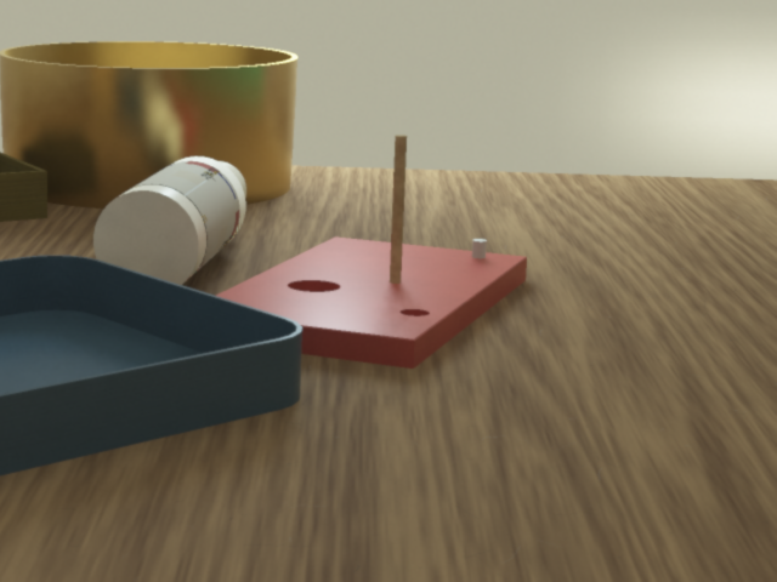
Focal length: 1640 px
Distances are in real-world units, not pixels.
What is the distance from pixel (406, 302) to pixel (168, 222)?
11.3 cm.
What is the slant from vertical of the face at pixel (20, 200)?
0°.
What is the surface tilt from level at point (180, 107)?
89°.
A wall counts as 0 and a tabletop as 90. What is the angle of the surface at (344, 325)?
88°.
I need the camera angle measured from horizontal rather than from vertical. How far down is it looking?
13°.
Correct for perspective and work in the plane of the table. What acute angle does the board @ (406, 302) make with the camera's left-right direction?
71°.
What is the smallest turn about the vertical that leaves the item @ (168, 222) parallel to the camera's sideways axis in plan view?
83°.
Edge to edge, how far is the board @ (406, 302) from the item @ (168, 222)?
2.4 cm.
